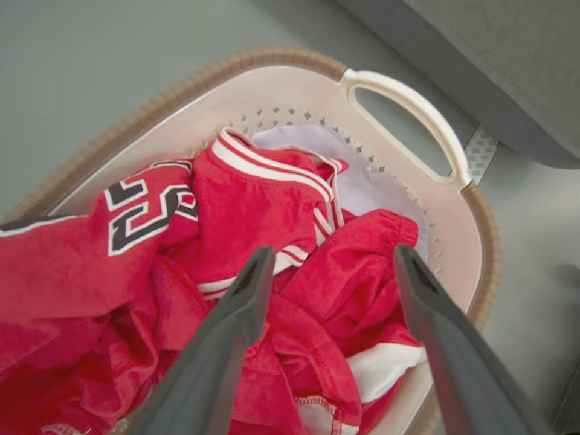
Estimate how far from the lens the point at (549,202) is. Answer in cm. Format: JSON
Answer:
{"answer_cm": 37.7}
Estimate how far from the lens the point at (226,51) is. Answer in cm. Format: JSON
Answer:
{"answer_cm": 37.9}
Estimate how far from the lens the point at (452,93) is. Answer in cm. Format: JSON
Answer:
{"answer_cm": 34.3}
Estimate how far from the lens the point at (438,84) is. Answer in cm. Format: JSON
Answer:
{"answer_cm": 34.6}
